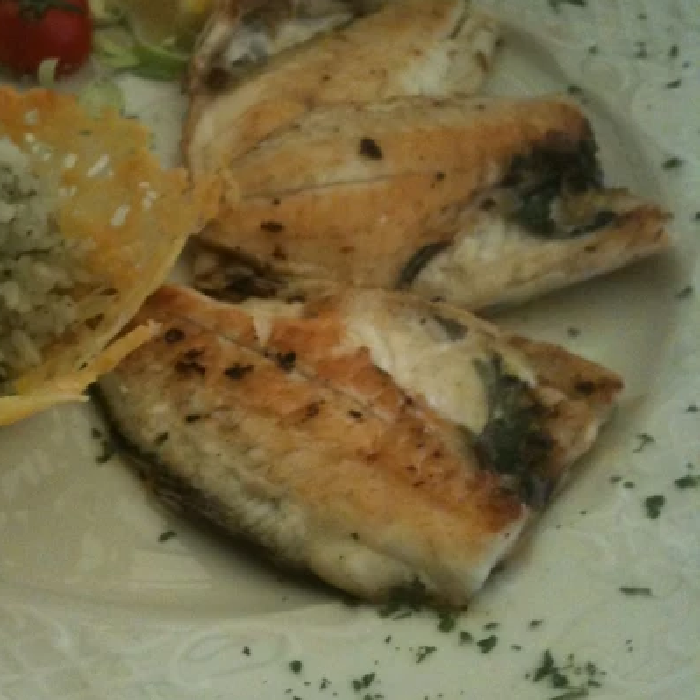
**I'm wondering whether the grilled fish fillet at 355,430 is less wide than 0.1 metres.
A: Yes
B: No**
A: Yes

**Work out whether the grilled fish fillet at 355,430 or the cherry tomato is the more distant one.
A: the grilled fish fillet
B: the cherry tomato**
B: the cherry tomato

